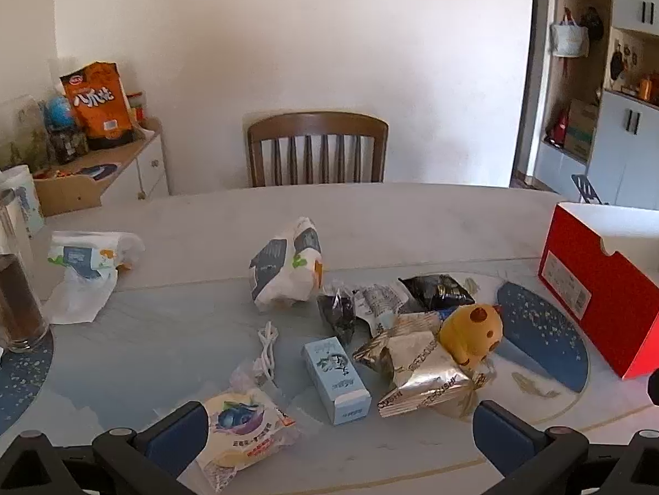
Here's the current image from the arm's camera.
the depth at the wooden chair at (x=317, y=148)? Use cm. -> 131.2 cm
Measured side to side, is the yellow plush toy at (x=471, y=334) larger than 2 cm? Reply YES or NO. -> YES
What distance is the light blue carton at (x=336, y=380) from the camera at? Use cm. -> 32.3 cm
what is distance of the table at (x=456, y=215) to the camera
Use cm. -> 67.1 cm
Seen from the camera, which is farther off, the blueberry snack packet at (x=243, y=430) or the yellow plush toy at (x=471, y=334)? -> the yellow plush toy
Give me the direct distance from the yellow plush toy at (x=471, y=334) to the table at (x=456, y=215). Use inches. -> 15.6 in
